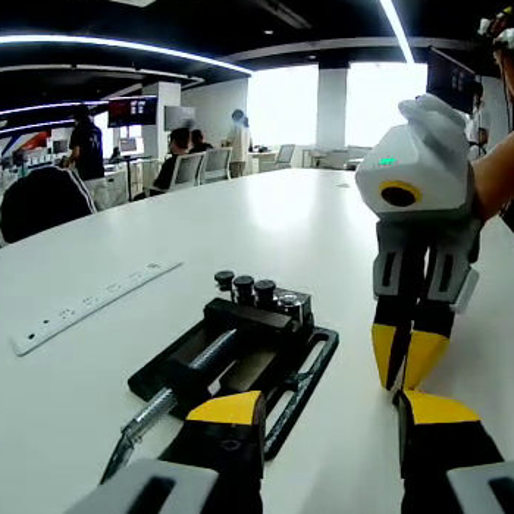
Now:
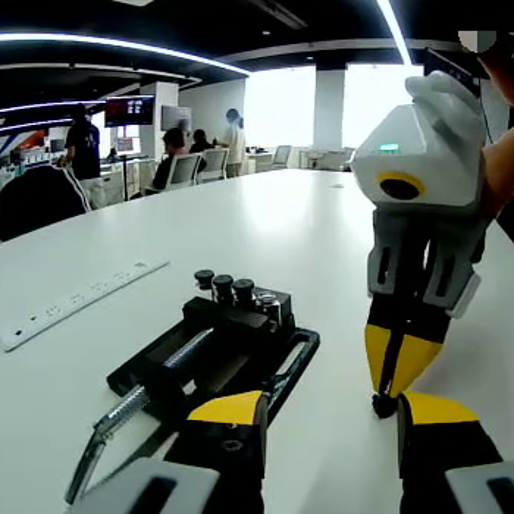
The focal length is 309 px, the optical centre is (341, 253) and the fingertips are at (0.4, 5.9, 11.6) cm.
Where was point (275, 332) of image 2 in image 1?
[296, 332]
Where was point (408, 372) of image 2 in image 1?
[417, 368]
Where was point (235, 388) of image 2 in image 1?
[256, 387]
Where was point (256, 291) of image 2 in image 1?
[277, 292]
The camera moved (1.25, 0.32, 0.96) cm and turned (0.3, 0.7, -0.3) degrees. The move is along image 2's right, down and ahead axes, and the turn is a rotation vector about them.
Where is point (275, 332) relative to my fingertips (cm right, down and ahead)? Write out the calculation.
In image 1: (296, 332)
Lens distortion: small
Corrected for the turn = (296, 332) rotated by (-0.3, -0.7, 0.3) degrees = (292, 334)
Parallax in x = 292 - 275 = 17 px
Pixels from centre = 292 - 341 = -49 px
Depth = (focal length * move right - pixels from centre * move ahead) / parallax = (309 * 1.25 - (-49) * 0.96) / 17 = (386.25 - (-47.04)) / 17 = 433.29 / 17 = 25.5 cm
Right of the camera: about -5.6 cm
Down from the camera: about 6.8 cm
From the fingertips = (right, down, depth) - fingertips = (-5.6, 6.8, 25.5) - (0.4, 5.9, 11.6) = (-6.0, 0.9, 13.9) cm
Between the fingers? no
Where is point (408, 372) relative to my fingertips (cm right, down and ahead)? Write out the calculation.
In image 1: (417, 368)
Lens distortion: too large to triangulate
Depth: about 18.6 cm
Right of the camera: about 4.4 cm
Down from the camera: about 7.7 cm
From the fingertips = (right, down, depth) - fingertips = (4.4, 7.7, 18.6) - (0.4, 5.9, 11.6) = (4.0, 1.8, 7.0) cm
Between the fingers? no
